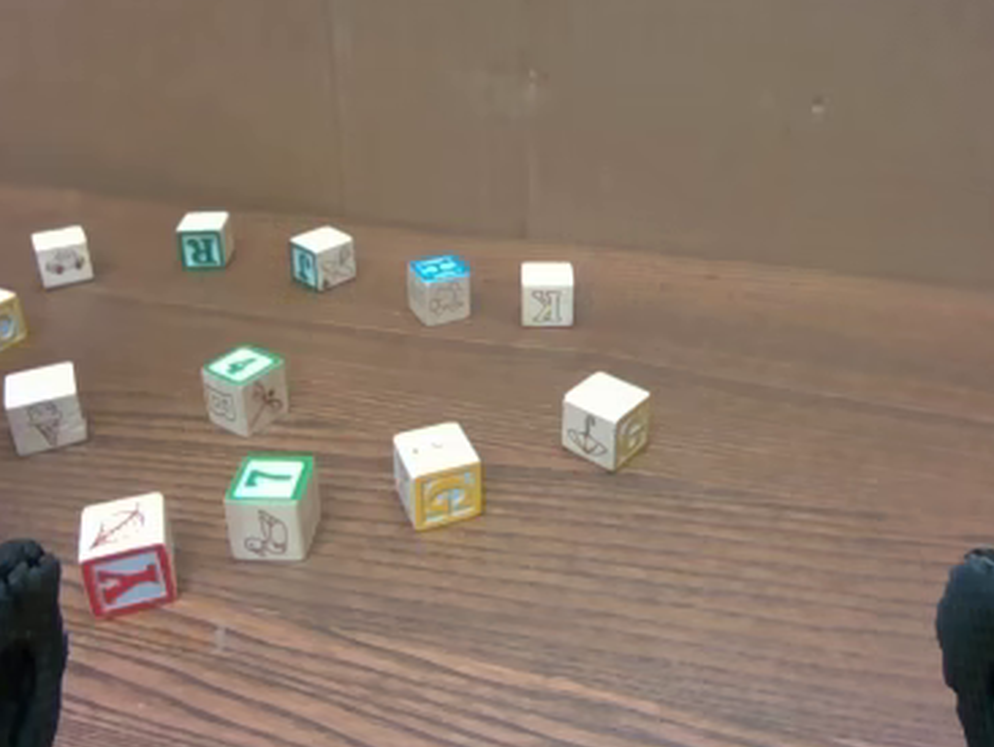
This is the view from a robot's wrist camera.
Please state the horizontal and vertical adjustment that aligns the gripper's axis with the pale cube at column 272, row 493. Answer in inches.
Left 3.9 in and down 6.0 in.
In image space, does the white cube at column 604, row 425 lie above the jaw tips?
Yes.
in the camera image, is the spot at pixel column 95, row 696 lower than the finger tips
Yes.
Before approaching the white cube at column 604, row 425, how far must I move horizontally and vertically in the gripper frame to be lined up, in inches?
Right 1.4 in and down 6.3 in.
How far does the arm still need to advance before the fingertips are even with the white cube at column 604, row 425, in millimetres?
~262 mm.
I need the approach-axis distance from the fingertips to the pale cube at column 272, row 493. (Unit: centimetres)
~20.4 cm.
